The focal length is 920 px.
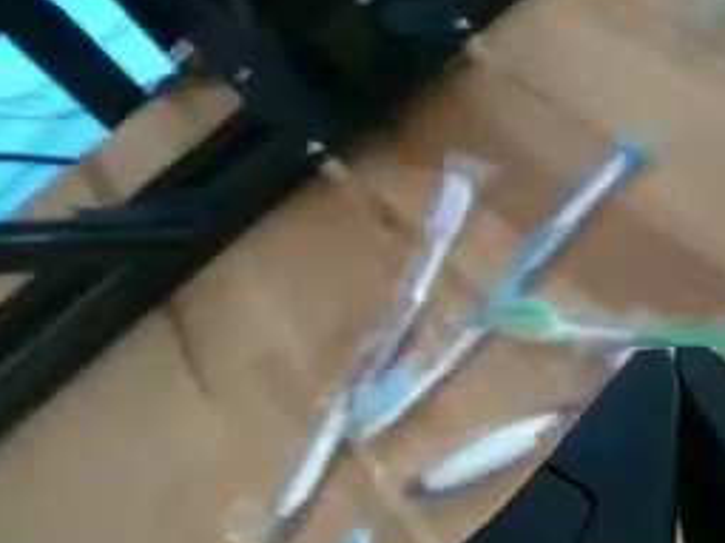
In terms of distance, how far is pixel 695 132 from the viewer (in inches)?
16.22

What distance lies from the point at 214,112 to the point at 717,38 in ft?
1.076

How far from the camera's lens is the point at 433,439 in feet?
1.301

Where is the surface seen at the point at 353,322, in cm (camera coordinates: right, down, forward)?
(-0.2, 2.4, 46.0)

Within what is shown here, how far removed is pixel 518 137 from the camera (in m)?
0.474

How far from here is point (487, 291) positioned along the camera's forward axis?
426 mm

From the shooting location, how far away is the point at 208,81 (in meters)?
0.651

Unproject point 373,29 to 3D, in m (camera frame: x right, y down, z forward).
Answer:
(0.007, -0.134, 0.520)

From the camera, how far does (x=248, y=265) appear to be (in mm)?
529

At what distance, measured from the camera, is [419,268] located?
1.491 ft

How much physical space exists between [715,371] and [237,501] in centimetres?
36.6

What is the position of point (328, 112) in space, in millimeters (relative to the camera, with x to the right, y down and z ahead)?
(-17, -89, 530)

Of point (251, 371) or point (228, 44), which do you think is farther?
point (228, 44)

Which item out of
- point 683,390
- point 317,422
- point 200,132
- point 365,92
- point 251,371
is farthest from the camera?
point 200,132

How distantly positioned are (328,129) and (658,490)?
47.6cm

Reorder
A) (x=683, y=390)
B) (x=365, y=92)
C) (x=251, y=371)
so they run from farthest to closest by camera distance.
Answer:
1. (x=365, y=92)
2. (x=251, y=371)
3. (x=683, y=390)

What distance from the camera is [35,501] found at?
508 mm

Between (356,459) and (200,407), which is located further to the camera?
(200,407)

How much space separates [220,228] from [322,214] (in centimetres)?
6.0

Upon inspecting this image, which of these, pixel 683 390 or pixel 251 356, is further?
pixel 251 356

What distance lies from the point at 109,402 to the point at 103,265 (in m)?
0.076

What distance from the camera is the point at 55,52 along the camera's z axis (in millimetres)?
1382

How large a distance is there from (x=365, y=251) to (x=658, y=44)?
0.612 ft
